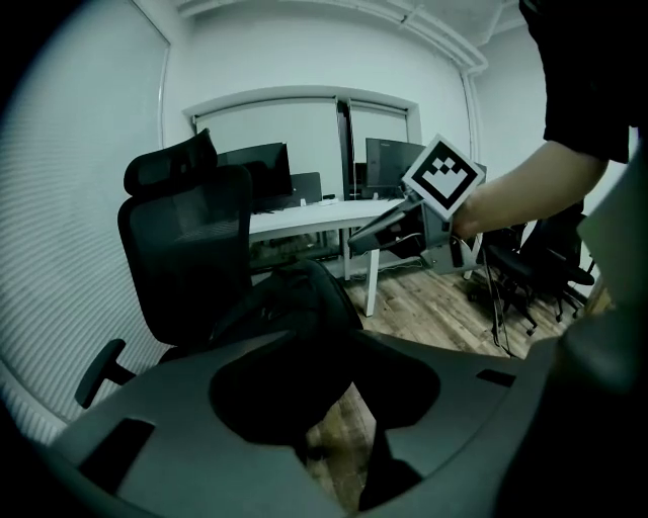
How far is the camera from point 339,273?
5.498 ft

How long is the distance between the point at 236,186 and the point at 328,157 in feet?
4.143

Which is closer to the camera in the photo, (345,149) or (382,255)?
(345,149)

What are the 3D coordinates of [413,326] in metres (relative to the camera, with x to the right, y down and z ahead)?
(0.687, 0.537, 1.012)

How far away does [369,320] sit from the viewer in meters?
1.141

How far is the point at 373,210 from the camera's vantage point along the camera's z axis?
2.772 ft

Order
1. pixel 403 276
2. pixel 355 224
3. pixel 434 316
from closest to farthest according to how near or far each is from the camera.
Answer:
pixel 355 224 → pixel 434 316 → pixel 403 276

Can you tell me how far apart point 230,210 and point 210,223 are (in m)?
0.074

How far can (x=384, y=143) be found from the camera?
100.2cm

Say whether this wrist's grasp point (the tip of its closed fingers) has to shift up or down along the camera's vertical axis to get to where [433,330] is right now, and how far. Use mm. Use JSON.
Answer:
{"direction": "down", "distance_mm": 504}

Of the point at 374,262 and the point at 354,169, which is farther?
the point at 354,169

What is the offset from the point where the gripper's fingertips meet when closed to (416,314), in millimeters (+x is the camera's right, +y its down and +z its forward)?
(762, 428, 1001)

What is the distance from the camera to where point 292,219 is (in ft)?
2.526

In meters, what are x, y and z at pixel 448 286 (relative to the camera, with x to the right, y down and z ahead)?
(1.296, 0.320, 1.324)

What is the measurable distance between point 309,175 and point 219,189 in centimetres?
92.8

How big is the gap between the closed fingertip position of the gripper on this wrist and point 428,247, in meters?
0.151

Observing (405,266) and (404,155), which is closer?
(404,155)

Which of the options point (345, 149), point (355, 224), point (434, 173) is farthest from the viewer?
point (345, 149)

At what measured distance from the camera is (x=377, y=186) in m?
1.185

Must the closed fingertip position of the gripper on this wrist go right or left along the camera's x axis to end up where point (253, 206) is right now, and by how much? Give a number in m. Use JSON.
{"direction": "left", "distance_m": 0.575}

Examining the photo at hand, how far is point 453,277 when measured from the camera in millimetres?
1431

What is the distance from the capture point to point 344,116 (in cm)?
126.1

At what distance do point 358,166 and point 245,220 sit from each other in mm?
1462

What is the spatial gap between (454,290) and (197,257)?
1.940m

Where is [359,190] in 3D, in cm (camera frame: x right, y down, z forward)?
(39.1, -71.0, 155.5)

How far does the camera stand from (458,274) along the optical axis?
4.783 feet

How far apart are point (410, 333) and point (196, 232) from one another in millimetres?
1334
